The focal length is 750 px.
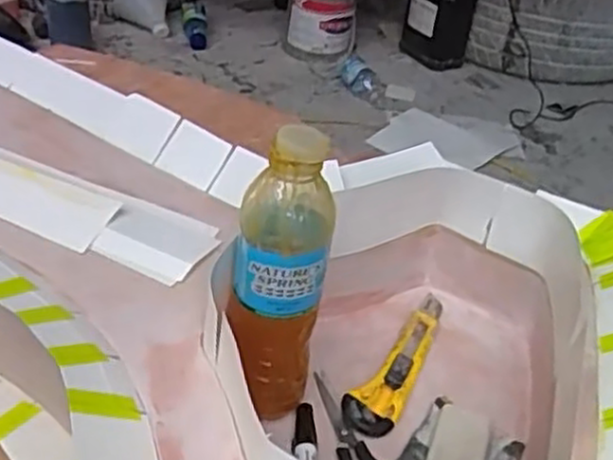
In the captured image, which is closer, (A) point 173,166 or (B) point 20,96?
(A) point 173,166

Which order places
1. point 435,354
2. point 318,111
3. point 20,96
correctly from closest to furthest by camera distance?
point 435,354 < point 20,96 < point 318,111

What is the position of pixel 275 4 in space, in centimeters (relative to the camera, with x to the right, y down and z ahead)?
(-9.0, -64.9, 213.4)

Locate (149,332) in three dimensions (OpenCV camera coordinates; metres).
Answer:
(-0.103, 0.067, 0.490)

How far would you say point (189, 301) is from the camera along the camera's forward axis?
520 mm

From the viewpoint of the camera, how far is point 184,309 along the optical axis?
1.685ft

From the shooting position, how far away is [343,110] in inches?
65.53

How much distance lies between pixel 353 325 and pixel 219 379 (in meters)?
0.197

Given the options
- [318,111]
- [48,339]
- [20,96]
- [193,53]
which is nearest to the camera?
[48,339]

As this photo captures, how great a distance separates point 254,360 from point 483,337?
226mm

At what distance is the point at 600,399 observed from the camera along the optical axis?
483mm

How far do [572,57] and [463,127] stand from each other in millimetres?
458

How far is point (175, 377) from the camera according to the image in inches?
18.12

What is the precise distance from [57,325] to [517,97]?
62.81 inches

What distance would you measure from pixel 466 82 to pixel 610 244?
135.4cm

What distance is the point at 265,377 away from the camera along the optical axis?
1.684 feet

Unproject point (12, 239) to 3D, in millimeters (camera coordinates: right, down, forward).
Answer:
(-218, 7, 550)

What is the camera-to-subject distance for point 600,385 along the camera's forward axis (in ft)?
1.629

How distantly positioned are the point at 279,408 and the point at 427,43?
4.970 ft

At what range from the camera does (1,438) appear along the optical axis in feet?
1.846

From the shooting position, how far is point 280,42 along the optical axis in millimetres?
1880

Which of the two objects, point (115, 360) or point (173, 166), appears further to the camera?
point (173, 166)

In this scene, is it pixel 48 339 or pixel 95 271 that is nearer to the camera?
pixel 48 339
